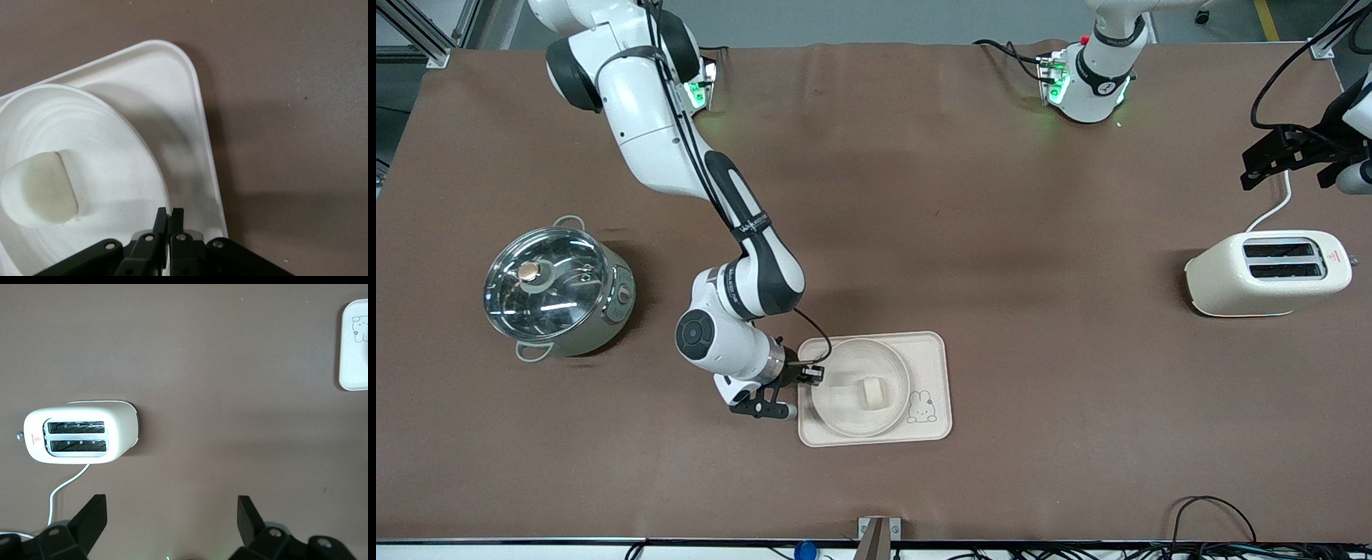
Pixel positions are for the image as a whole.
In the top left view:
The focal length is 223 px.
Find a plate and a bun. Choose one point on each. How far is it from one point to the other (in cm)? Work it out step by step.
Plate: pixel (109, 147), depth ≈ 17.1 cm
Bun: pixel (39, 190), depth ≈ 16.9 cm
Offset in the image plane ≈ 6.3 cm
Depth offset = 17.1 - 16.9 = 0.2 cm
Straight-line distance = √(offset in the image plane² + depth offset²) = √(6.3² + 0.2²) = 6.3 cm
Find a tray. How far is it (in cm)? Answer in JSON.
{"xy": [173, 87], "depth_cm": 16.5}
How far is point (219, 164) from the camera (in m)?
0.161
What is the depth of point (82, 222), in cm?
19.3
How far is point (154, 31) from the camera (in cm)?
16.6
